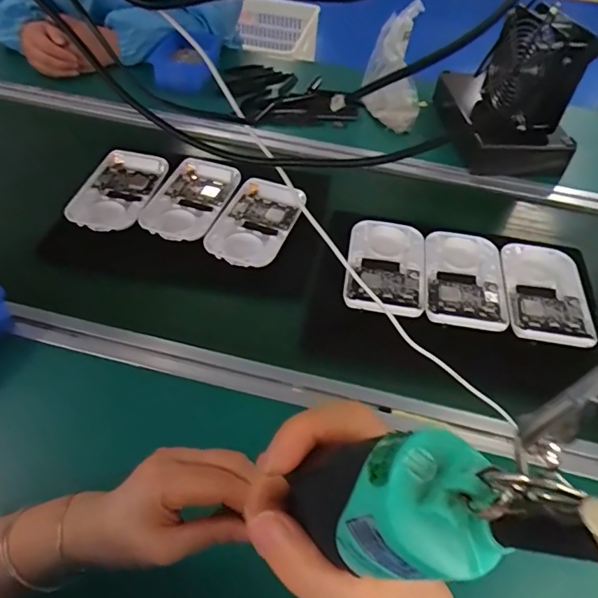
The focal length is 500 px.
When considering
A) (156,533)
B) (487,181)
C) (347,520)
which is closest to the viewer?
(347,520)

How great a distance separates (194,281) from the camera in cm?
60.8

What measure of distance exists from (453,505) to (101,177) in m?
0.708

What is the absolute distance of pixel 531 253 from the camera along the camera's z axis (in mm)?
659

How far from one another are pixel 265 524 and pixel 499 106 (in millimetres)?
777

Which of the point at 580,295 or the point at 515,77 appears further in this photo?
the point at 515,77

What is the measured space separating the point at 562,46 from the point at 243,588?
0.768 metres

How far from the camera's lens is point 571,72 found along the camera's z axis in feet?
2.344

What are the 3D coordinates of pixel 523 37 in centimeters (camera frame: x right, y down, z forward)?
(32.2, -37.5, 71.5)

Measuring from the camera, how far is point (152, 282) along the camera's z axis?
0.599 m

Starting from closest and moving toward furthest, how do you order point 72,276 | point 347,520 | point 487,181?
point 347,520
point 72,276
point 487,181

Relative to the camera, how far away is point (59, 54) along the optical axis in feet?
2.574

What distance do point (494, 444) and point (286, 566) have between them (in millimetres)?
400

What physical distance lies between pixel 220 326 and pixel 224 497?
335 millimetres

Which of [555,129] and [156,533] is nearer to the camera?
[156,533]

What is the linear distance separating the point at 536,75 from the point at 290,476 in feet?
2.494

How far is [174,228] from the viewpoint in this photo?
0.648 metres

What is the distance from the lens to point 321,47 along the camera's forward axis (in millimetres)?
2249

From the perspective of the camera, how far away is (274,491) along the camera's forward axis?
0.650 feet

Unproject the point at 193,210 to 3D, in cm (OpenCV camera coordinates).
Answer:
(-14.5, -12.2, 68.8)

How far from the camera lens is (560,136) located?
30.89 inches

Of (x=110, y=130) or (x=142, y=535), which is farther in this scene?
(x=110, y=130)

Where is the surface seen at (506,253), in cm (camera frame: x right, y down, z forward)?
(27.2, -6.0, 65.6)
